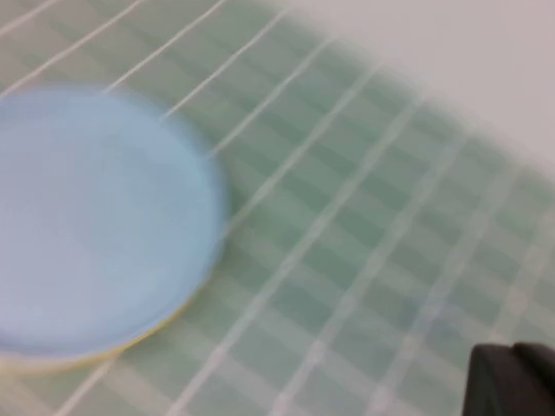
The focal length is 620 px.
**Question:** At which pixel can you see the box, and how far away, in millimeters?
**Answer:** no box visible

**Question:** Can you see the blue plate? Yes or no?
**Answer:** yes

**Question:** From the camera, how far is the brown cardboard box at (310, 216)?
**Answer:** not in frame

